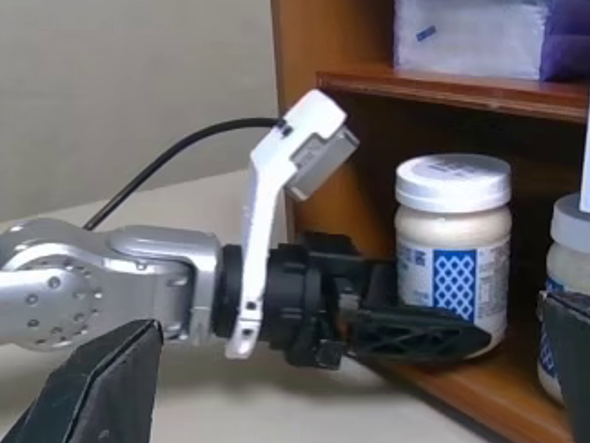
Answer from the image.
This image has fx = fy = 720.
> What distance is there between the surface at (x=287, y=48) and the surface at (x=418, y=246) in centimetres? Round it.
About 14 cm apart.
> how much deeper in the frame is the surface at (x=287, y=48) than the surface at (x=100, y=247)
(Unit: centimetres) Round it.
9 cm behind.
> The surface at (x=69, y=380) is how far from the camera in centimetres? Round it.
The depth is 8 cm.
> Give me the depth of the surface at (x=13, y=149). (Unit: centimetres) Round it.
85 cm or so.
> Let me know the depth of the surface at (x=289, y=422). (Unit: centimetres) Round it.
36 cm from the camera.
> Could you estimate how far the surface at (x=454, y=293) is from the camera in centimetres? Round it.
It's 32 cm away.
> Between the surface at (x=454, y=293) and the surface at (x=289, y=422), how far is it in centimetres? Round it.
I get 11 cm.
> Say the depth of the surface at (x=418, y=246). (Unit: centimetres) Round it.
32 cm from the camera.
